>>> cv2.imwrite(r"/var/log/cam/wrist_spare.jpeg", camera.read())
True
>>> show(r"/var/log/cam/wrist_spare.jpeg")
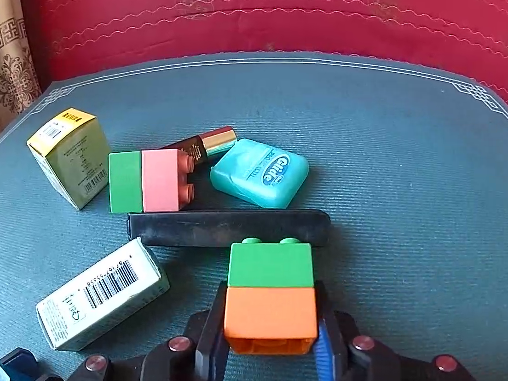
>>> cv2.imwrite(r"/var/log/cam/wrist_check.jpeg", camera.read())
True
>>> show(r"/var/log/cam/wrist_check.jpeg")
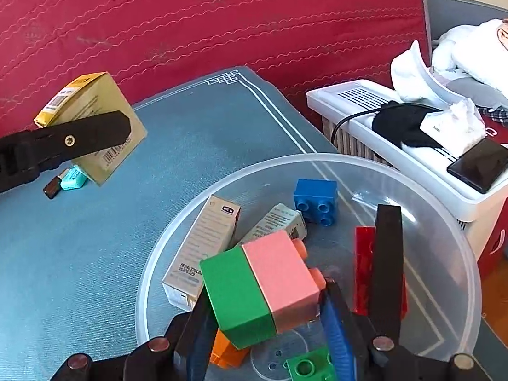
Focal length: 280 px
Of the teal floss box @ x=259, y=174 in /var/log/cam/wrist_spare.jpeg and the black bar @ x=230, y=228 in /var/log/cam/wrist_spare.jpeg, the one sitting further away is the teal floss box.
